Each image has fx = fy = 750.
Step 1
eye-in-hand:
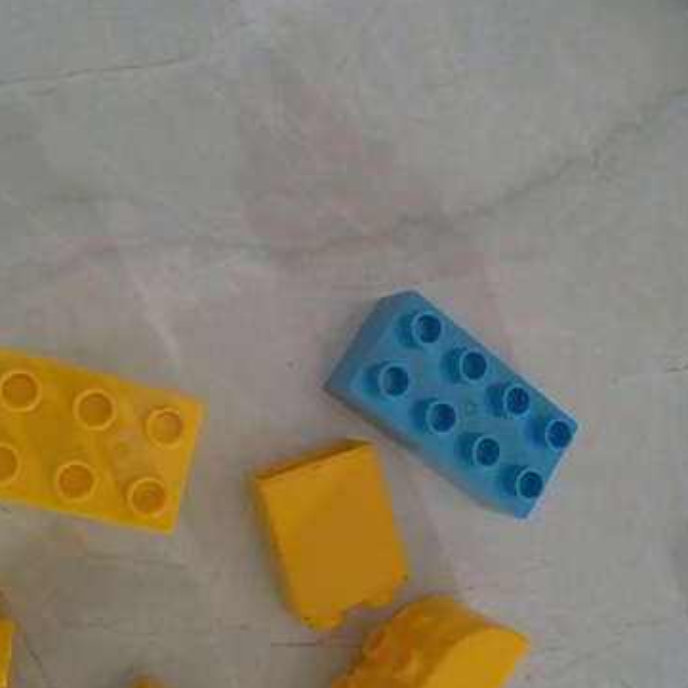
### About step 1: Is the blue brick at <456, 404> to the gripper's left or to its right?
Right.

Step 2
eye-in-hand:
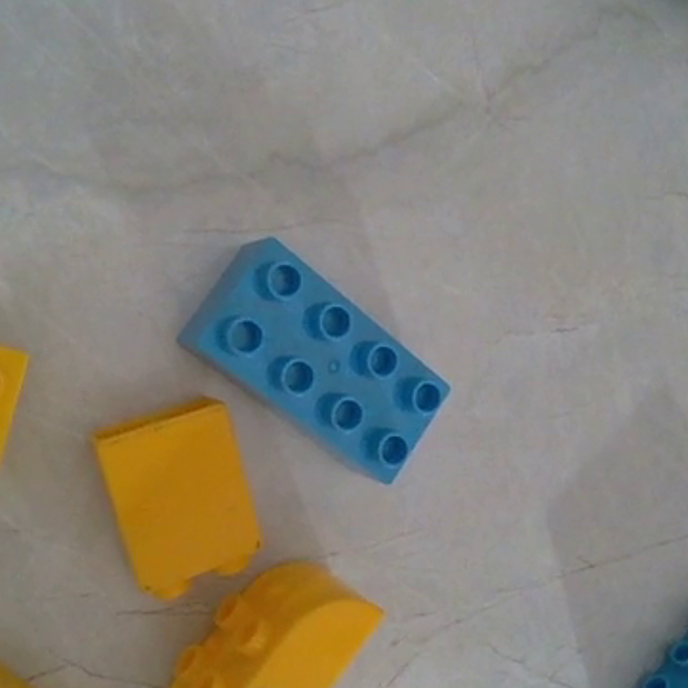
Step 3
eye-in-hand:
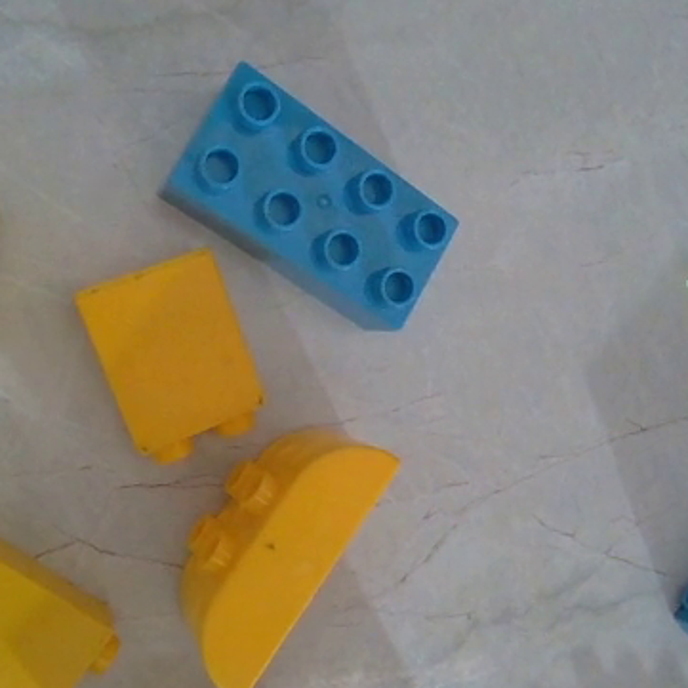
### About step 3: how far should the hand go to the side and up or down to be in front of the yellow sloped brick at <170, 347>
3.4cm to the left, then 0.9cm up.

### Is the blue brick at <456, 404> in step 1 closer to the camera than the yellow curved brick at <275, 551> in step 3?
No.

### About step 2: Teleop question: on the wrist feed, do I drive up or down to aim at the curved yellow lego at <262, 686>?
Down.

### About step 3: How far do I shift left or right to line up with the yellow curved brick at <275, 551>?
1.0cm to the left.

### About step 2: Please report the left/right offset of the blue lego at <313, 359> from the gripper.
0.2cm to the left.

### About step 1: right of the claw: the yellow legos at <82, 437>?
No.

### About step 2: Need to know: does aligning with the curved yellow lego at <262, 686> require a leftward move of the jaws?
Yes.

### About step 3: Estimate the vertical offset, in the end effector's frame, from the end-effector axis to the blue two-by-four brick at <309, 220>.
3.3cm up.

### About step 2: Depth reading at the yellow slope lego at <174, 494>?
About 17.4cm.

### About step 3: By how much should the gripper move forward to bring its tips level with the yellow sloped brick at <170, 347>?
About 8.4cm.

